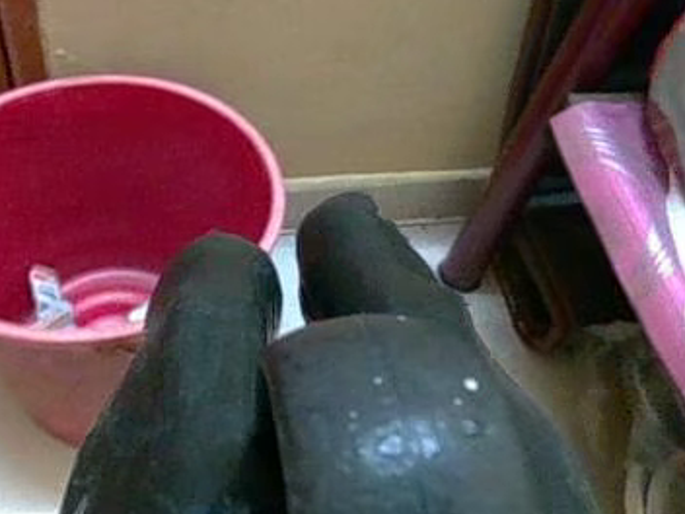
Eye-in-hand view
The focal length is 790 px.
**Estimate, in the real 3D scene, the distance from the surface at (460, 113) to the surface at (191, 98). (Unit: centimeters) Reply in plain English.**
Between the surface at (460, 113) and the surface at (191, 98), the distance is 31.8 centimetres.

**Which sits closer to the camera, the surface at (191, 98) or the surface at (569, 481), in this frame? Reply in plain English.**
Of the surface at (191, 98) and the surface at (569, 481), nearest the camera position is the surface at (569, 481).

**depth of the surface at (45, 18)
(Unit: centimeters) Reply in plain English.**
The range from the camera to the surface at (45, 18) is 66.2 centimetres.

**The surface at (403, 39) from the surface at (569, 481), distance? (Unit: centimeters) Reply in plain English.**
The surface at (403, 39) and the surface at (569, 481) sit about 72.1 centimetres from each other.

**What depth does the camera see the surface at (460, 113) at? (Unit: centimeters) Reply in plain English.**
The image puts the surface at (460, 113) at a depth of 86.0 centimetres.

